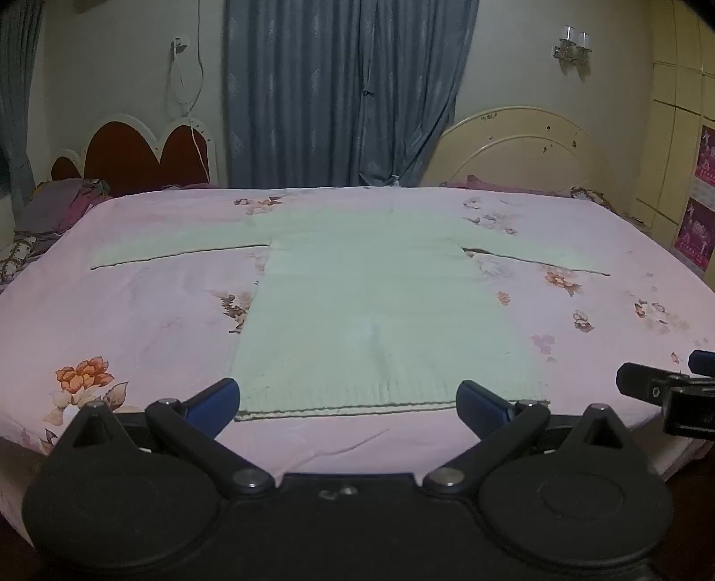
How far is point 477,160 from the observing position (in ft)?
6.19

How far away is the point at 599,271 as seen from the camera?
0.58 m

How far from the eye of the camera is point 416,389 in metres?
0.34

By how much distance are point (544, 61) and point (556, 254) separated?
193.6 cm

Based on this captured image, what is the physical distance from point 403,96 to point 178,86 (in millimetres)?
1383

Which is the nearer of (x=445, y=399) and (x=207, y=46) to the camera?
(x=445, y=399)

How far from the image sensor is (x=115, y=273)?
510 millimetres

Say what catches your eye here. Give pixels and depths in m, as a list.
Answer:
- pink floral bedsheet (148,322): 0.410 m
- pale green knitted sweater (380,304): 0.465 m

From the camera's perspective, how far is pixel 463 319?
17.33 inches

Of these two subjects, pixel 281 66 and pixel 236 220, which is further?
pixel 281 66

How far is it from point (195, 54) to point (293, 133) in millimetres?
860

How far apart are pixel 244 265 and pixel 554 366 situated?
1.653 ft

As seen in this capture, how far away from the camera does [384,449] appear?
27.9 cm

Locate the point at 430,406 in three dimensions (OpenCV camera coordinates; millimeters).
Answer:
(82, 104, 320)

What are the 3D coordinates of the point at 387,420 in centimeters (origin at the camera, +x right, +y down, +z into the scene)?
(3.7, 11.3, 30.6)

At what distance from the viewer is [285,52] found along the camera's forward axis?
4.718 ft

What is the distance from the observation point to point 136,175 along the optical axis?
5.649ft

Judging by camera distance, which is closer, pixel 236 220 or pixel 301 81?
pixel 236 220
